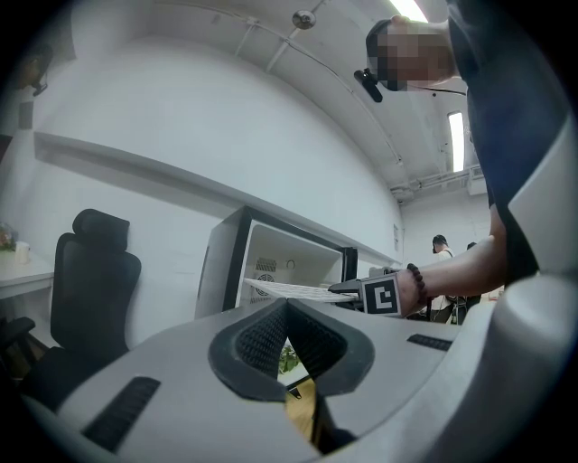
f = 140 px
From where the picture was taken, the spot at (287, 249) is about 0.45 metres away.
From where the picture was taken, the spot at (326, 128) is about 1.47 metres away.
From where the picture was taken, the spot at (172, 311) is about 0.55 metres away.
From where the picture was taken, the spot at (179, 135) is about 0.59 metres away.
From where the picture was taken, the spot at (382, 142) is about 1.75 metres away.
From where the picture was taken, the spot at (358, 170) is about 1.75 metres away.
